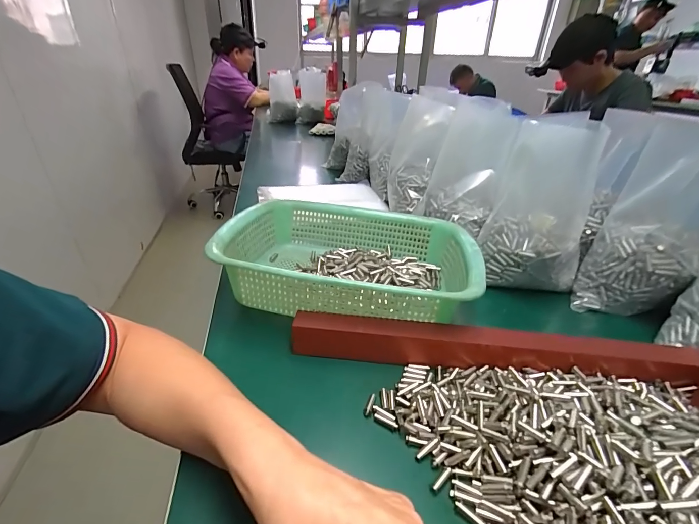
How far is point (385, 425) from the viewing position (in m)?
0.289

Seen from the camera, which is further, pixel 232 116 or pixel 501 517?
pixel 232 116

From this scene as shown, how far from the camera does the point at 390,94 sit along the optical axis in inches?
30.20

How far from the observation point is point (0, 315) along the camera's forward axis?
208 mm

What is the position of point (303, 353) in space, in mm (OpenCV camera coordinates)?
(-47, 93, 355)

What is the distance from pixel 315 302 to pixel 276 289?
0.043 metres

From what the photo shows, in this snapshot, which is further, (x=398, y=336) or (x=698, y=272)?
(x=698, y=272)

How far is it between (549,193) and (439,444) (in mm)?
354

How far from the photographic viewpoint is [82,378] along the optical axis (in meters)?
0.246

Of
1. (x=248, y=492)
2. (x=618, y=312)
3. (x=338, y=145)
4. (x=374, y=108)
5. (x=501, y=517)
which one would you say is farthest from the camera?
(x=338, y=145)

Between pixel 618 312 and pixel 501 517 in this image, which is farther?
pixel 618 312

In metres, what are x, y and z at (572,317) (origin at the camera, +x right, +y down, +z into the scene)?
(0.293, 0.073, 0.457)

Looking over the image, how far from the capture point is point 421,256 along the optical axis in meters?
0.526

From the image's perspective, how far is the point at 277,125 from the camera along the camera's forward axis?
5.656 feet

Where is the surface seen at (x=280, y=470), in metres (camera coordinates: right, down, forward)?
(-0.037, 0.112, 0.186)

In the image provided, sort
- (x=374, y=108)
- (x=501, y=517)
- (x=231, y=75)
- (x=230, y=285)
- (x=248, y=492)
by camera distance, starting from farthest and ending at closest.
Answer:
(x=231, y=75)
(x=374, y=108)
(x=230, y=285)
(x=501, y=517)
(x=248, y=492)

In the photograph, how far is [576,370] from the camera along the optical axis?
12.90 inches

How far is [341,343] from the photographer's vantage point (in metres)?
0.344

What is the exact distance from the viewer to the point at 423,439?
275 mm

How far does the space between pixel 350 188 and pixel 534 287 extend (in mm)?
448

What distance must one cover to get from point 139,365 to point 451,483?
0.817ft

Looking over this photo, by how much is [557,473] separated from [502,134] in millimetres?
420

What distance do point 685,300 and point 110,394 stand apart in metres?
0.565
